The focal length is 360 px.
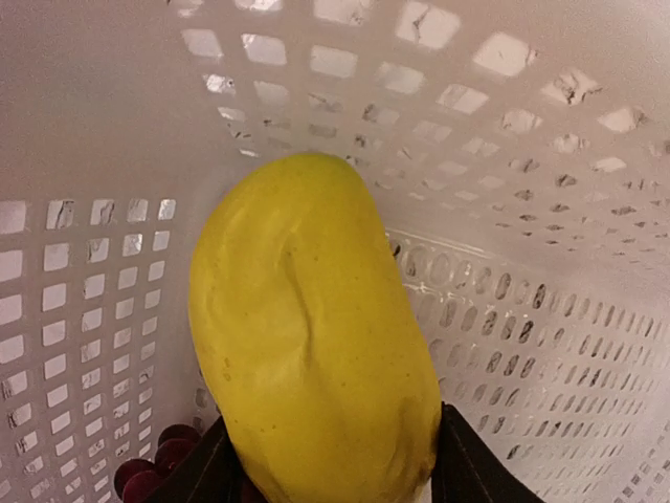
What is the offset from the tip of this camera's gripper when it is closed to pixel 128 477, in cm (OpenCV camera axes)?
(-7.0, 2.7, 0.0)

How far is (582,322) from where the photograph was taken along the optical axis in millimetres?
135

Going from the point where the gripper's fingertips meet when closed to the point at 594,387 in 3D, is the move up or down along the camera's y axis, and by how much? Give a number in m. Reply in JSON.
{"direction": "down", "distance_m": 0.020}

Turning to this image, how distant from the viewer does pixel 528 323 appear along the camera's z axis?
0.444 ft

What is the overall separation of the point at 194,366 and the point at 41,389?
0.239 ft

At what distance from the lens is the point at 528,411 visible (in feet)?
0.472

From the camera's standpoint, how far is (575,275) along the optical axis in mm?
127

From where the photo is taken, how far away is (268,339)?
69 mm

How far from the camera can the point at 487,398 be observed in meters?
0.141

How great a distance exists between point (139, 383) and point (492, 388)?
0.145 meters

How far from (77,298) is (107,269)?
0.012 metres

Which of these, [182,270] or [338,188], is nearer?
[338,188]

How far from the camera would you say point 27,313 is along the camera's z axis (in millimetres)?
63

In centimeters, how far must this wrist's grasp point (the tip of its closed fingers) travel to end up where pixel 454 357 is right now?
6.7

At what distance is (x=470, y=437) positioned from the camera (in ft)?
0.235

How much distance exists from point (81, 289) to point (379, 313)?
75 mm

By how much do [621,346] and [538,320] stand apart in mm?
65

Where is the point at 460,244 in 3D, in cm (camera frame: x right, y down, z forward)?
(5.0, -0.2, 12.8)

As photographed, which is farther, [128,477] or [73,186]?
[128,477]

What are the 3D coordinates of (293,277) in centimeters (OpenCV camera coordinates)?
(-0.7, 0.6, 7.1)

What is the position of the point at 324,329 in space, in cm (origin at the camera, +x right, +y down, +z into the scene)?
(-0.1, 1.6, 6.9)

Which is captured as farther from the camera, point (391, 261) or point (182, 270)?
point (182, 270)

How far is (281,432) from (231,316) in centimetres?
2.6

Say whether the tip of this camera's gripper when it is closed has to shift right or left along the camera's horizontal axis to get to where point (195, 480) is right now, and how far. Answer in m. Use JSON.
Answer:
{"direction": "left", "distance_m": 0.028}

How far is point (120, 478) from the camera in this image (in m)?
0.095
